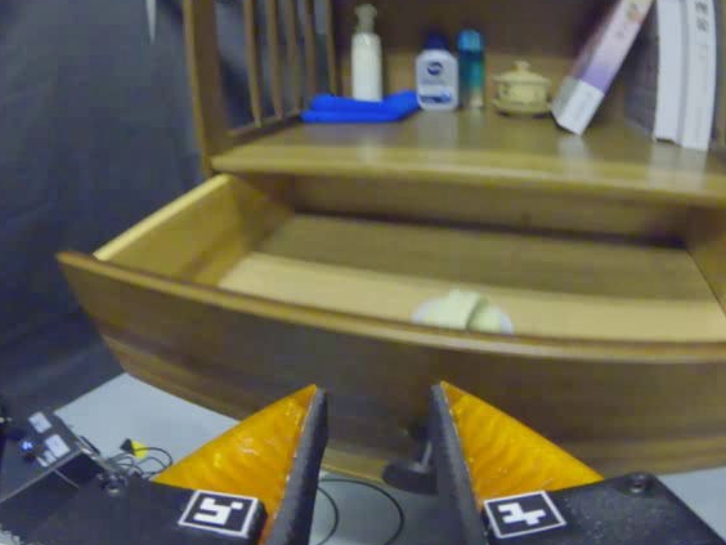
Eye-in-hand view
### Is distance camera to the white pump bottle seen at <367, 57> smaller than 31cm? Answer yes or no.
No.

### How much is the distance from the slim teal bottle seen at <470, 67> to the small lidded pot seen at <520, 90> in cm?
Between the slim teal bottle seen at <470, 67> and the small lidded pot seen at <520, 90>, the distance is 9.6cm.

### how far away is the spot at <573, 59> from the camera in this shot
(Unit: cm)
The camera sees the spot at <573, 59> at a depth of 47.9cm.

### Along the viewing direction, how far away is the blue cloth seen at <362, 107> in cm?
From the viewpoint of this photo, the blue cloth seen at <362, 107> is 50.3cm away.

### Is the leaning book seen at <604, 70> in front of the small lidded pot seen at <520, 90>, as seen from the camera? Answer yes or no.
Yes.

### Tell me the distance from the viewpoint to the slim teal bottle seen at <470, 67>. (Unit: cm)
Relative to the camera, the slim teal bottle seen at <470, 67> sits at a depth of 51.6cm.

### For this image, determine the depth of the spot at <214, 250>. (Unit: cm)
The camera sees the spot at <214, 250> at a depth of 39.4cm.

